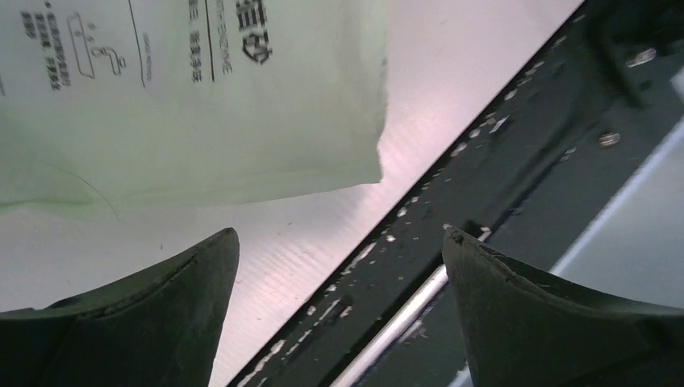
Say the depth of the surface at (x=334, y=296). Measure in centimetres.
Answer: 21.0
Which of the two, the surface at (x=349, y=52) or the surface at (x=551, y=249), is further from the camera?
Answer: surface at (x=551, y=249)
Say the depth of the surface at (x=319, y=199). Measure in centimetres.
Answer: 19.9
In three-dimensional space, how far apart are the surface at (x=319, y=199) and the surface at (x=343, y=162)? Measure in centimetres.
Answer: 6.7
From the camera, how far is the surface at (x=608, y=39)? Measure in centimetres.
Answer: 21.9
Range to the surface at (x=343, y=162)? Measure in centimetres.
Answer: 13.6
